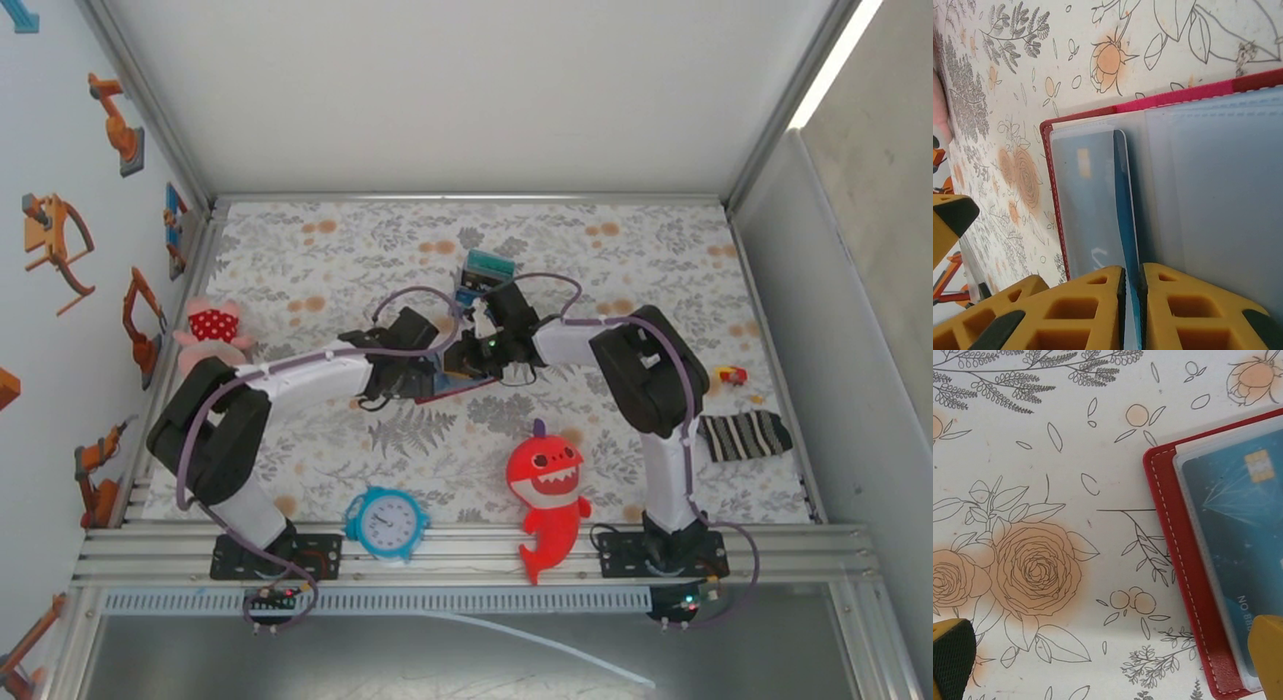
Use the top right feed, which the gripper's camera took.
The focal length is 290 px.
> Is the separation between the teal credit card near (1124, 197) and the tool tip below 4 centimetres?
Yes.
